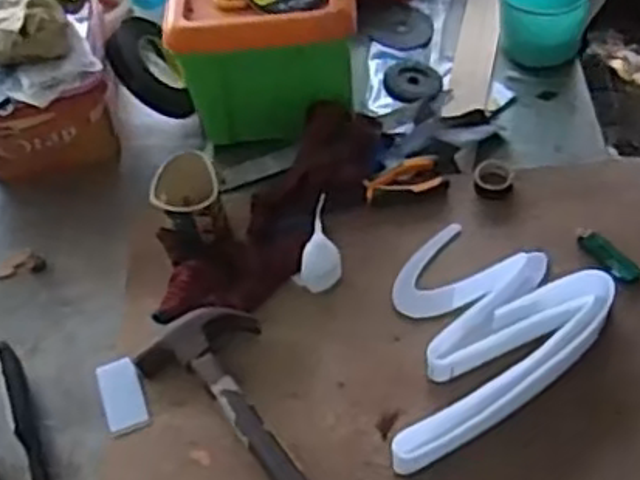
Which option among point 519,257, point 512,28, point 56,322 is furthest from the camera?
point 512,28

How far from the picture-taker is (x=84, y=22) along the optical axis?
1101 millimetres

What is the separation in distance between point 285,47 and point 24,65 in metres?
0.302

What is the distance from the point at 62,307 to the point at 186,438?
0.801 ft

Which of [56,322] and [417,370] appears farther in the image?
[56,322]

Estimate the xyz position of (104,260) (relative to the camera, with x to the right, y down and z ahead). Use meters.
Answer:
(-0.244, 0.024, 1.041)

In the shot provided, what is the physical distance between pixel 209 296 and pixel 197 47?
274 millimetres

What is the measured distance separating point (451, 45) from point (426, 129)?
0.568 ft

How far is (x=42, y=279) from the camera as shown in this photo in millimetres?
1036

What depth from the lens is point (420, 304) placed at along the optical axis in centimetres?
91.9

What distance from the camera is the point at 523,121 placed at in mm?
1096

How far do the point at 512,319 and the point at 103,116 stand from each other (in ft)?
1.803

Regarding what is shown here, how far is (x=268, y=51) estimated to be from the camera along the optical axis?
997 mm

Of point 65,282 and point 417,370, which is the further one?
point 65,282

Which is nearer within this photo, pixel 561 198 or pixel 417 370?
pixel 417 370

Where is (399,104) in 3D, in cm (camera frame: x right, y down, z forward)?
(9.8, -16.7, 109.7)

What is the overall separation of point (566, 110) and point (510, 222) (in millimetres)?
211

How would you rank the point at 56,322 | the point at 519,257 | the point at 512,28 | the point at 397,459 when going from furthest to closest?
the point at 512,28 > the point at 56,322 > the point at 519,257 > the point at 397,459

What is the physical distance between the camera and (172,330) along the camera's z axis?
2.949 ft

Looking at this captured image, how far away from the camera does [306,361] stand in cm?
90.6

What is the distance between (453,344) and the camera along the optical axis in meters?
0.865

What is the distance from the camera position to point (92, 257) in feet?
3.427

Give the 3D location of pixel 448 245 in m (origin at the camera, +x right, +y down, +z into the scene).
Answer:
(0.140, 0.006, 0.967)
